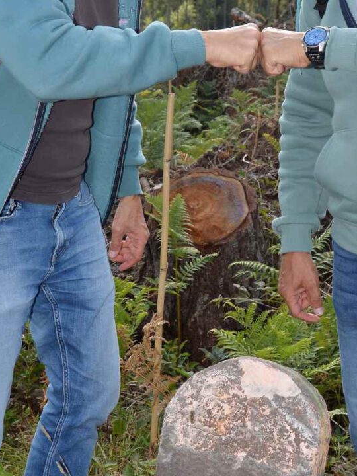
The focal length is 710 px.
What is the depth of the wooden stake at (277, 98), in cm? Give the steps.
Edges: (277, 80), (277, 117)
True size ≈ 36.7 cm
Size in the image = 117 - 80 = 37 px
Distance = focal length · true size / size in the image = 710 · 36.7 / 37 = 704.2 cm
